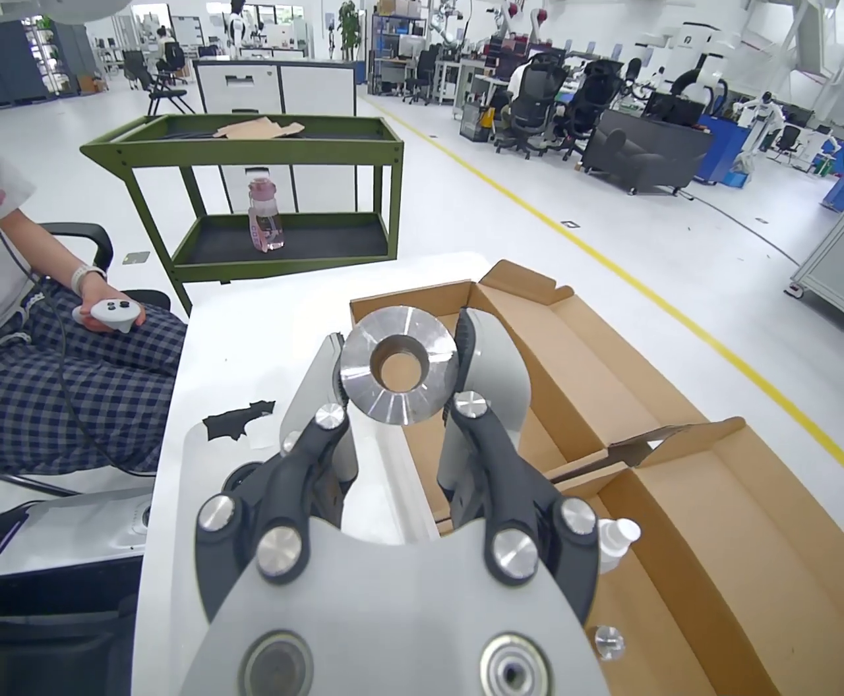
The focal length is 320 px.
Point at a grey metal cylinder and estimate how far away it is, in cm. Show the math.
Location: (388, 332)
Edges: (399, 306), (399, 424)
Span in the image = 424 − 306 = 118 px
Actual span ≈ 4.1 cm
Depth = focal length × actual span / span in the image = 320 × 4.1 / 118 = 11.1 cm
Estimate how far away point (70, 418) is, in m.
0.436
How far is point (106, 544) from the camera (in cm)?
46.9
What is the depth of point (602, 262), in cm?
185.9
